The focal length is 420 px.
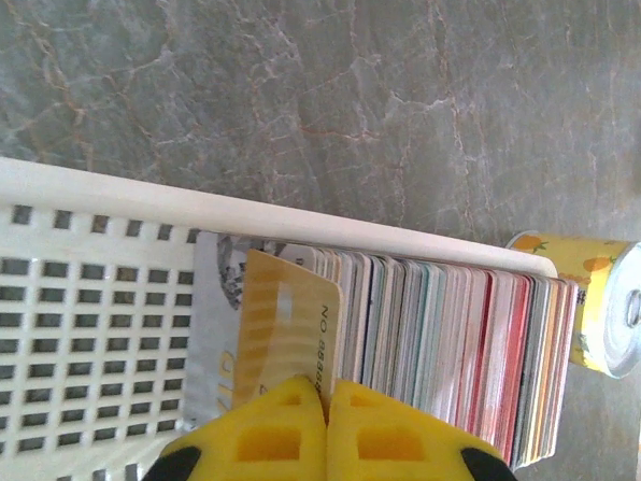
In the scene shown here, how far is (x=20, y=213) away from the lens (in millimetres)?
116

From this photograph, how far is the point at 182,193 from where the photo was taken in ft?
0.34

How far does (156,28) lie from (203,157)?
0.04 m

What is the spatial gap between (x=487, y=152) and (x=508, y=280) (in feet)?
0.33

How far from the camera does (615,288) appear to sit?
210 mm

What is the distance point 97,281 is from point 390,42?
153 mm

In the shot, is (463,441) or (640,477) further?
(640,477)

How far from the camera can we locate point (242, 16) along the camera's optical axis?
5.82 inches

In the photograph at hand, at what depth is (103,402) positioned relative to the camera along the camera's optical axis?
13.2cm

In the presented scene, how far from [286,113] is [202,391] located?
4.08 inches

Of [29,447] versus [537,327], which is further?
[537,327]

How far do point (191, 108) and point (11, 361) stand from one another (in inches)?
3.64

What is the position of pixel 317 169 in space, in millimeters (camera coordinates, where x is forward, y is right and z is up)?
(172, -1, 29)

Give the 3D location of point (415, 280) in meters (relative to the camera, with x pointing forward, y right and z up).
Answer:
(0.129, 0.029, -0.012)

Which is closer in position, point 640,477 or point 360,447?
point 360,447

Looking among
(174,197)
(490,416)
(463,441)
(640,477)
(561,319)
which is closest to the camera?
(463,441)

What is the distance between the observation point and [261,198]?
0.16 m

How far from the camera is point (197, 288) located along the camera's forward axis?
0.14 meters

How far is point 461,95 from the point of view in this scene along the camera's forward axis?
21.8 cm

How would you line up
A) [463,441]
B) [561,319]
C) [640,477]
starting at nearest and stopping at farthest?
[463,441] < [561,319] < [640,477]

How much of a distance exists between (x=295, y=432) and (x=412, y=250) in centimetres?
8.9

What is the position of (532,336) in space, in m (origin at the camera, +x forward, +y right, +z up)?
(0.174, 0.089, -0.040)

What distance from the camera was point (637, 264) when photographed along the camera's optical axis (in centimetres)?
22.0
